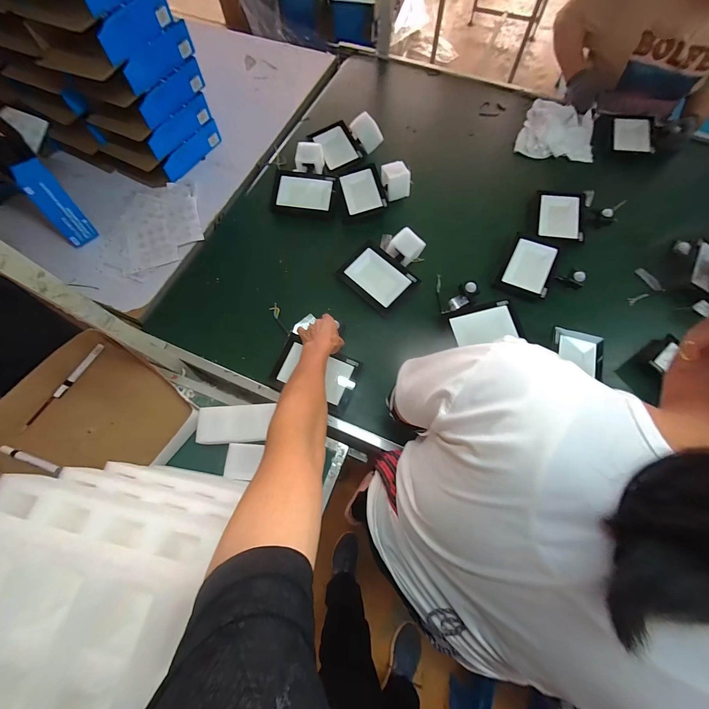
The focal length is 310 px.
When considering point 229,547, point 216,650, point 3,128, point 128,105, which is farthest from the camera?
point 128,105

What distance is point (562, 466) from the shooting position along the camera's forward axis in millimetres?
241

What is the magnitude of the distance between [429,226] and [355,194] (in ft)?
0.776

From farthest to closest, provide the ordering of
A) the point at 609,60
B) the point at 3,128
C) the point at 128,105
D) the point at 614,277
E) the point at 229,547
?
the point at 609,60 > the point at 614,277 > the point at 128,105 > the point at 3,128 > the point at 229,547

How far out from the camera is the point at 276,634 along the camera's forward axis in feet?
0.596

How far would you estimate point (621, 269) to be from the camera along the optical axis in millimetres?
886

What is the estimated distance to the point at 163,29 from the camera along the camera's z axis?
0.772 m

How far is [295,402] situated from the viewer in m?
0.365

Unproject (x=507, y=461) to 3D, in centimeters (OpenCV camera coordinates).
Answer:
(13.1, 9.2, 26.5)

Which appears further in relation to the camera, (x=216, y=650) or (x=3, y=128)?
(x=3, y=128)

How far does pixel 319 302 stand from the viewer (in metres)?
0.790

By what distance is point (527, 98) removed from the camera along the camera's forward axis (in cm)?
113.5

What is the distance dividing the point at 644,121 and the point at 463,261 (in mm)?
854

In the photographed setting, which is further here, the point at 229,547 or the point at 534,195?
the point at 534,195

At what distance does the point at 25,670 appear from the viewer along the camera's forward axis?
241mm

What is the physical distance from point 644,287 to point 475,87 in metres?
0.964

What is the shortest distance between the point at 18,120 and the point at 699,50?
1900 mm

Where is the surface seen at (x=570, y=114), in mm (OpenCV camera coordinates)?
(721, -800, 1028)

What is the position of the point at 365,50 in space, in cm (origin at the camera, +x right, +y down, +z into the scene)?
(4.4, -121.5, 123.2)

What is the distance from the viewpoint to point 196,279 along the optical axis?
2.706 feet

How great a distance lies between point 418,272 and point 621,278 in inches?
23.58

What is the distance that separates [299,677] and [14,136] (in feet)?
3.471
